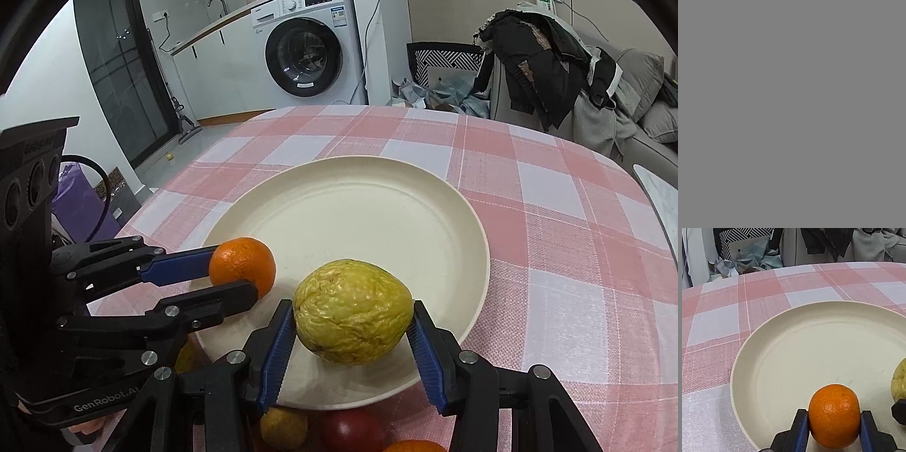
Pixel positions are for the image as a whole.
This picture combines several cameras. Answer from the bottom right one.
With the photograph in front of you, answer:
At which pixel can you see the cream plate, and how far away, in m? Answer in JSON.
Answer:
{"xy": [806, 341], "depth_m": 0.208}

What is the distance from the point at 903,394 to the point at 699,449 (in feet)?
0.52

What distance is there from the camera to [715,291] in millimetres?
337

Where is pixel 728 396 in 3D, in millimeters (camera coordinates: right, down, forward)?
(-59, 48, 170)

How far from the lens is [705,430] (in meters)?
0.14

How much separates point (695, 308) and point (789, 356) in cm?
20.1

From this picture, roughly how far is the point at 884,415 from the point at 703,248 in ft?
4.16

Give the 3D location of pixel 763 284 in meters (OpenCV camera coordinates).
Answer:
(-0.054, -0.095, 0.338)

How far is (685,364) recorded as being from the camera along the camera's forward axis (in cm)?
20.5

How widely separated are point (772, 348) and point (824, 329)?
6.0 cm

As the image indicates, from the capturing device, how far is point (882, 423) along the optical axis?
0.14 metres

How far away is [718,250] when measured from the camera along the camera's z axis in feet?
4.82

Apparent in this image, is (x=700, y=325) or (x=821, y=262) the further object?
(x=821, y=262)

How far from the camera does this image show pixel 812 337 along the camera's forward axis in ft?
0.69

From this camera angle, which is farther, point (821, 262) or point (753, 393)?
point (821, 262)

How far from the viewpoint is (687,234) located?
0.96 meters

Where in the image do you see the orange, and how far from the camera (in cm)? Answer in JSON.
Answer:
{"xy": [834, 416], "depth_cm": 9.9}

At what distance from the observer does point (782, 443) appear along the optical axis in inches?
3.37

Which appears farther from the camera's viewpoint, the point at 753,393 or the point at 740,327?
the point at 740,327
